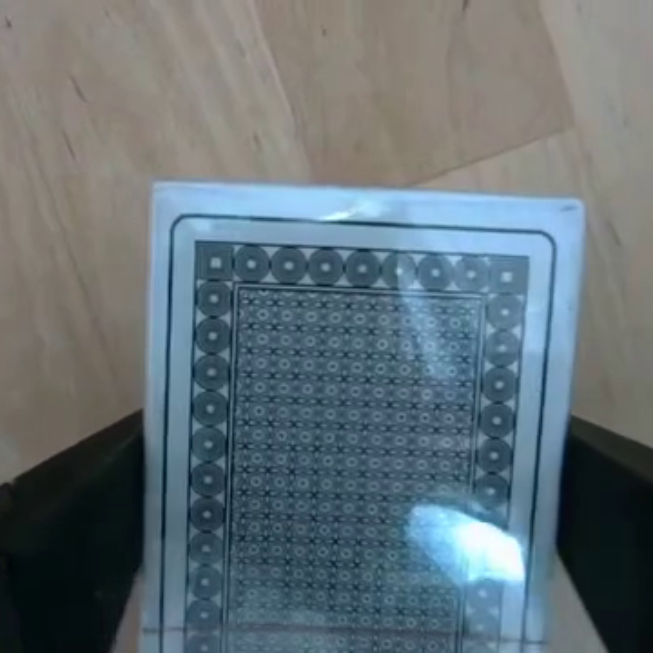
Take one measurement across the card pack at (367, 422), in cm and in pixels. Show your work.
Physical span ≈ 6.4 cm
Opposite edges: (146, 416), (566, 429)
Span in the image = √((566 - 146)² + (429 - 416)²) = 420 px
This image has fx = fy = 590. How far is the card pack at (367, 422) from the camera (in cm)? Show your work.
Distance = focal length × physical span / span in the image = 590 × 6.4 / 420 = 9.0 cm
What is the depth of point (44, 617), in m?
0.064
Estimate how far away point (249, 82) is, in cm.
10.1
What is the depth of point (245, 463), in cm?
8.9
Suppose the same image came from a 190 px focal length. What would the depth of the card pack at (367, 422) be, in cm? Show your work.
Distance = focal length × physical span / span in the image = 190 × 6.4 / 420 = 2.9 cm
